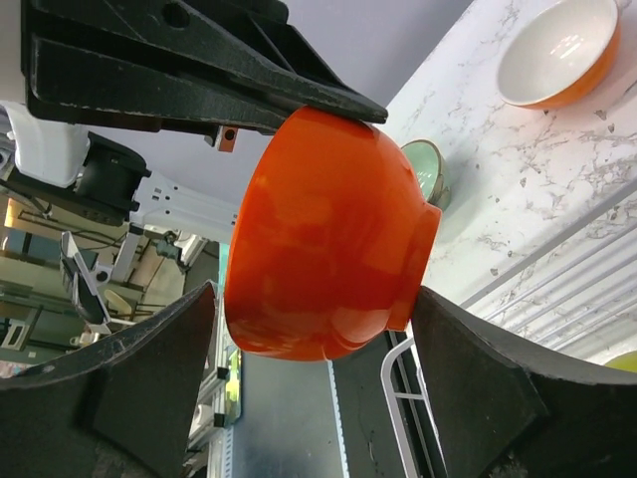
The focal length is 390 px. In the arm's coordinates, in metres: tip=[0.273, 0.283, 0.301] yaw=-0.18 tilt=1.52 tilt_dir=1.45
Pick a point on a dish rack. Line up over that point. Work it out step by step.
Dish rack: at (567, 298)
Spot straight below the gripper: (622, 400)
Error right in the image ~ 0.003 m
Error up in the image ~ 0.074 m
Image right, in the arm's axes = (cos(yaw), sin(yaw)) = (cos(-0.18), sin(-0.18)) = (0.984, -0.179)
Image up, in the arm's axes = (-sin(yaw), cos(yaw)) = (0.179, 0.984)
Move = error right * image right + error up * image up = 0.003 * (0.984, -0.179) + 0.074 * (0.179, 0.984) = (0.016, 0.072) m
Goal = tip + move = (0.273, 0.283) + (0.016, 0.072) = (0.289, 0.355) m
Length of the move = sqrt(0.016**2 + 0.072**2) = 0.074 m
Lined up before moving (within 0.02 m)? 0.074 >= 0.02, so no
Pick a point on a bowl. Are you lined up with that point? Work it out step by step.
Bowl: at (562, 54)
Spot straight below the gripper: (622, 400)
Error right in the image ~ 0.091 m, ignoring height (the point only appears left of the landing spot because of the viewpoint)
Error up in the image ~ 0.336 m
Image right, in the arm's axes = (cos(yaw), sin(yaw)) = (cos(-0.18), sin(-0.18)) = (0.984, -0.179)
Image up, in the arm's axes = (-sin(yaw), cos(yaw)) = (0.179, 0.984)
Move = error right * image right + error up * image up = 0.091 * (0.984, -0.179) + 0.336 * (0.179, 0.984) = (0.150, 0.314) m
Goal = tip + move = (0.273, 0.283) + (0.150, 0.314) = (0.423, 0.597) m
Length of the move = sqrt(0.150**2 + 0.314**2) = 0.348 m
Lined up (within 0.02 m)? 0.348 >= 0.02, so no
